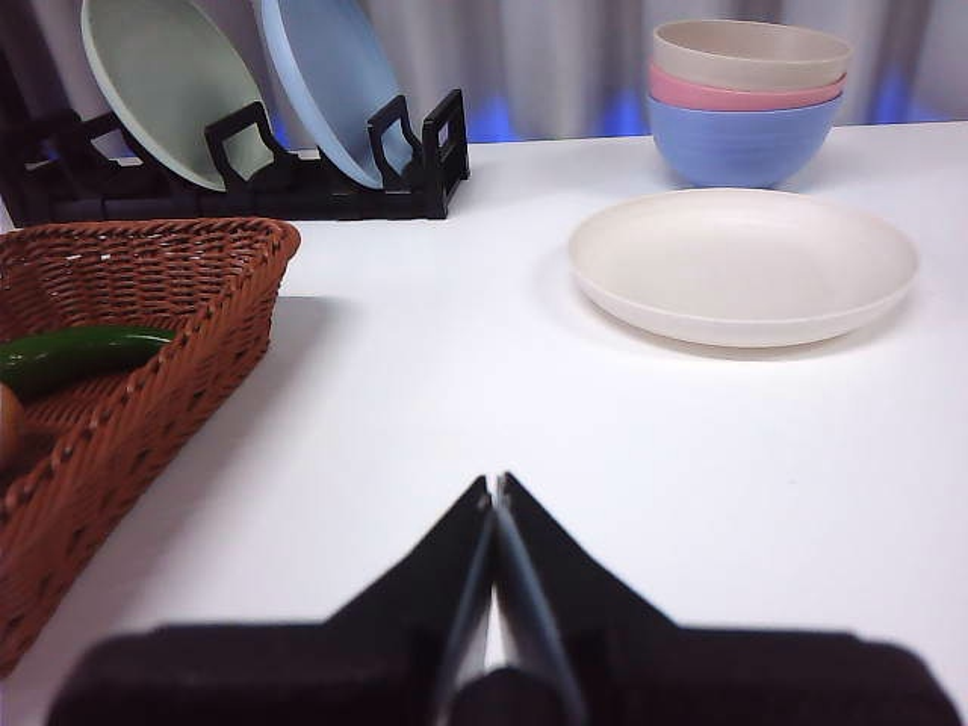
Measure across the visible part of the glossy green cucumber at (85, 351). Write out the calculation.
Real size ≈ 2.6 cm
Edges: (79, 327), (93, 377)
Size in pixels = √((93 - 79)² + (377 - 327)²) = 52 px
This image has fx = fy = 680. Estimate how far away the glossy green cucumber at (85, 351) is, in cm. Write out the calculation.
Depth = focal length × real size / size in pixels = 680 × 2.6 / 52 = 34.0 cm
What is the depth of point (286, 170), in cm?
65.1
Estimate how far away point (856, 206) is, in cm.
53.0
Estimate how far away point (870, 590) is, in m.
0.237
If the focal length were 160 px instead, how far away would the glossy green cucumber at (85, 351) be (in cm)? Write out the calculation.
Depth = focal length × real size / size in pixels = 160 × 2.6 / 52 = 8.0 cm
